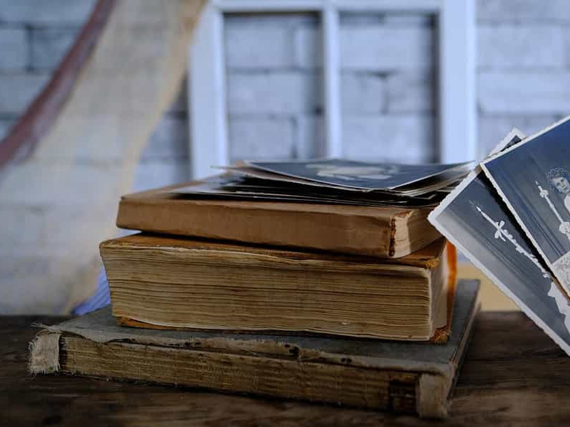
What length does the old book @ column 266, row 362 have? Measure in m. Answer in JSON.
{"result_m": 0.236}
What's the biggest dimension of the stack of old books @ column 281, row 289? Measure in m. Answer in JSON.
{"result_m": 0.251}
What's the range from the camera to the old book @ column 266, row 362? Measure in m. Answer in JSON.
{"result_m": 0.455}
